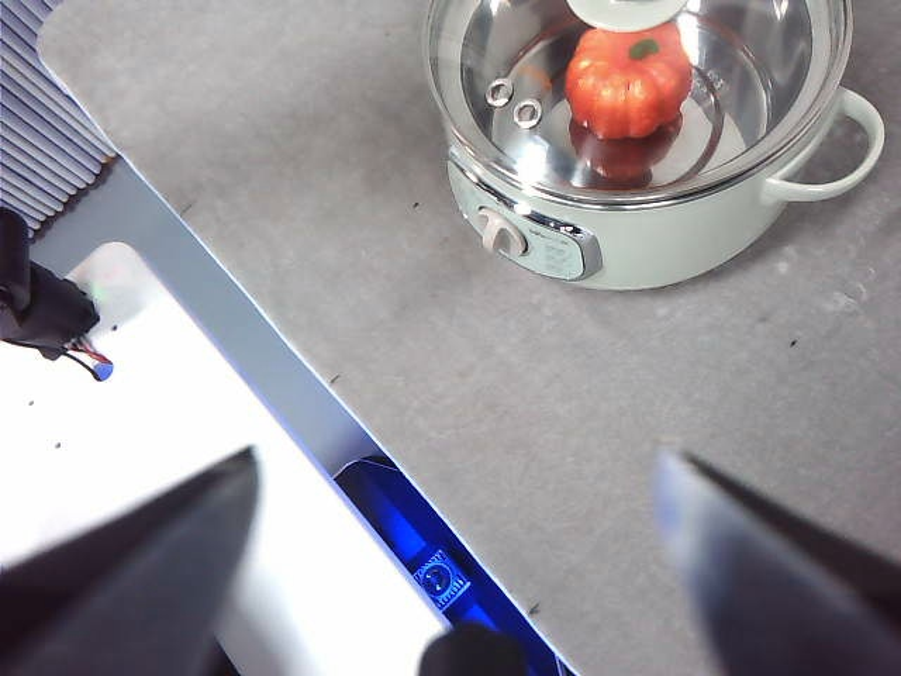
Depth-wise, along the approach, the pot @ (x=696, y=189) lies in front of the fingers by 22.5 cm.
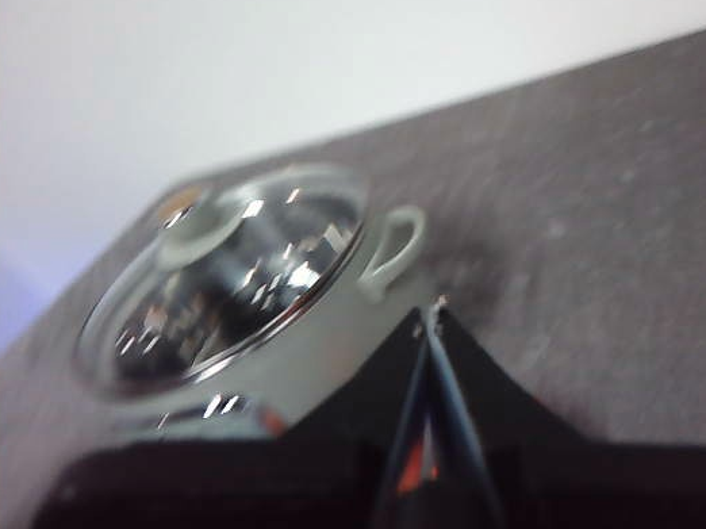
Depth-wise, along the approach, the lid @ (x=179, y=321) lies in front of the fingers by 33.6 cm.
